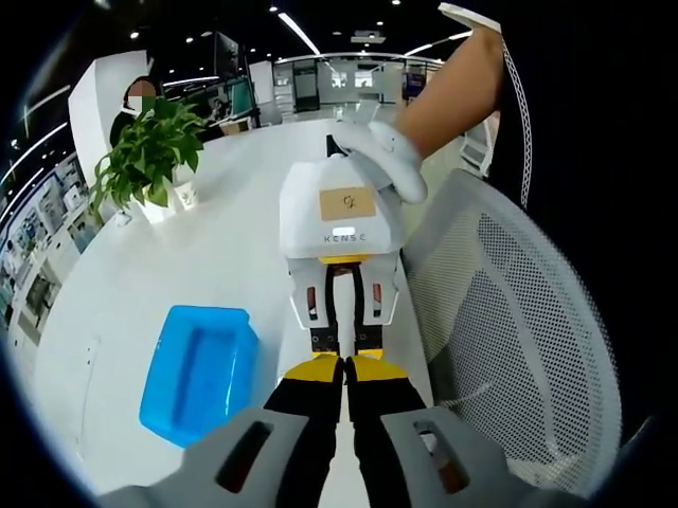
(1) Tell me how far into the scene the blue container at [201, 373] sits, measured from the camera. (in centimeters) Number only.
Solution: 21
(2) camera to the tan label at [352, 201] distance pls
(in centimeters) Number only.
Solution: 10
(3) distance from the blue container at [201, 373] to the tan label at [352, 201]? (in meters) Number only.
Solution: 0.27
